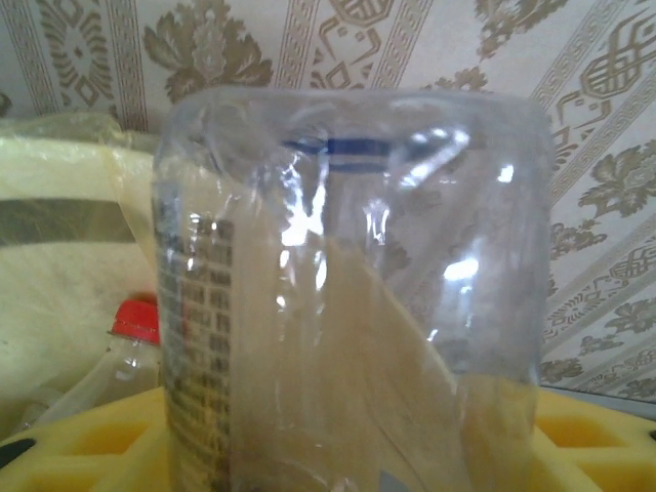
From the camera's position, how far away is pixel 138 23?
0.204m

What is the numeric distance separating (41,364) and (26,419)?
32 mm

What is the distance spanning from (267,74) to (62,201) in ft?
0.405

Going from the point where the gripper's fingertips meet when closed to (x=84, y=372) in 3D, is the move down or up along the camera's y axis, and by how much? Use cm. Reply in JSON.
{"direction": "down", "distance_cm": 4.1}

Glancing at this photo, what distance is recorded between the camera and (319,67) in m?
0.218

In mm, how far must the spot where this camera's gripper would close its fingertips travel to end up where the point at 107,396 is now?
170

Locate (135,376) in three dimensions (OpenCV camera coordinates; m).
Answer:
(-0.105, 0.070, 0.213)

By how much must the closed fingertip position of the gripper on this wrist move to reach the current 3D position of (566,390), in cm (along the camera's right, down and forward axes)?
(30.7, 15.4, 42.6)

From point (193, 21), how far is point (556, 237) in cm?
29.1

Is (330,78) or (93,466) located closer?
(93,466)

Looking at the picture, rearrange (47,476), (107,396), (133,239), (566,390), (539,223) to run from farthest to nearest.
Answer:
(566,390) > (539,223) > (107,396) > (133,239) > (47,476)

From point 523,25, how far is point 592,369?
0.441 meters

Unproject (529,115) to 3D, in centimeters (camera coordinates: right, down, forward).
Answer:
(11.7, -7.7, 23.4)

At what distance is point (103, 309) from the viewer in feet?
0.693

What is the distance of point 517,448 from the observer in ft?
0.212

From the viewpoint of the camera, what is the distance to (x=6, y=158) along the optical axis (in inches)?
5.60

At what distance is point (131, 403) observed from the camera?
0.076 metres

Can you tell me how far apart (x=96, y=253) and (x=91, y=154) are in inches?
2.27

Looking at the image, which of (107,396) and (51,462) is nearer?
(51,462)

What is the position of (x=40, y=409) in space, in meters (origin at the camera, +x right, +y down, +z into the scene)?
(-0.167, 0.093, 0.227)

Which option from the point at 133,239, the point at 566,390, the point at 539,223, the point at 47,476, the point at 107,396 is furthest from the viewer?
the point at 566,390

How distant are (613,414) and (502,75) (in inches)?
7.76

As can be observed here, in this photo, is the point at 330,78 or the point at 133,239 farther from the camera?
the point at 330,78

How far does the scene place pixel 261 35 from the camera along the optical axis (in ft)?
0.678

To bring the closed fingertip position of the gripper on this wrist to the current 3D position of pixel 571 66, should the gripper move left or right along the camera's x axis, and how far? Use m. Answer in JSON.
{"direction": "right", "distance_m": 0.126}

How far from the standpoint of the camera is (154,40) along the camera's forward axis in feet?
0.690

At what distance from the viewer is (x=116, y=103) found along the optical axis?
0.239 meters
